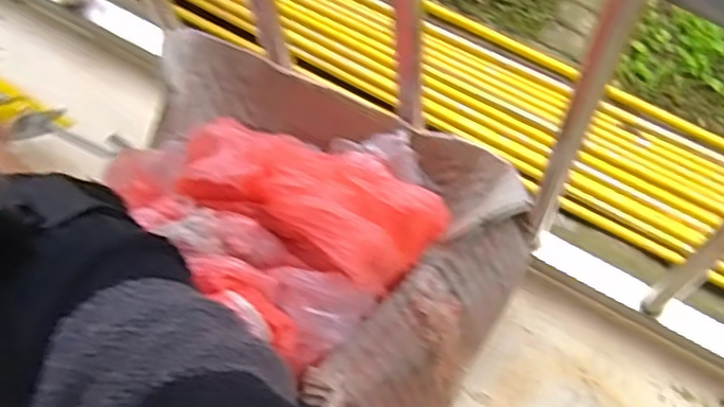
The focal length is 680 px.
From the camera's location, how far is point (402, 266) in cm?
38.2

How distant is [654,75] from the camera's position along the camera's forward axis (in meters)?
2.38

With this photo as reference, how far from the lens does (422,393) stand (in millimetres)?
396

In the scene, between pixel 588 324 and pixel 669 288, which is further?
pixel 588 324

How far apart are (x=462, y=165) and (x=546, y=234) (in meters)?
0.12

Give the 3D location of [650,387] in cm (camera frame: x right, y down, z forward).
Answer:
(20.8, 13.3, 45.9)

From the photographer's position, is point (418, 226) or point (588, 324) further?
point (588, 324)

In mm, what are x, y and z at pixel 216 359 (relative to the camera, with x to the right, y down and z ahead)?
(-45, 51, 234)

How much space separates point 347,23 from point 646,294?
0.914 feet

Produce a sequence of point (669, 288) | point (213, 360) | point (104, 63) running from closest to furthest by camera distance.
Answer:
point (213, 360)
point (669, 288)
point (104, 63)

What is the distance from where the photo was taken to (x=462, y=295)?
40.1 cm

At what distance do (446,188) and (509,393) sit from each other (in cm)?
15.2

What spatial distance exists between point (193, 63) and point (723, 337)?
39.7 centimetres

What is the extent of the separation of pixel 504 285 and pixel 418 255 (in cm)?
6.7

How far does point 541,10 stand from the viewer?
261.9 centimetres

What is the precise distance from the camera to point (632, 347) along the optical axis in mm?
478

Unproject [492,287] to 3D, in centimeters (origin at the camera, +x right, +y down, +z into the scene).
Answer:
(8.1, 5.2, 41.4)

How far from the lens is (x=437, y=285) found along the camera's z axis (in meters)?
0.39

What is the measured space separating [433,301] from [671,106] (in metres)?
2.25

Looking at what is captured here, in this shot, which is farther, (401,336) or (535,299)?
(535,299)

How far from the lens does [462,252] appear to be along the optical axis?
397 millimetres

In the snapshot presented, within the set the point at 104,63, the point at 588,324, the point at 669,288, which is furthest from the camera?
the point at 104,63

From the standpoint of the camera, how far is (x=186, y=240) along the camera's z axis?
1.102ft
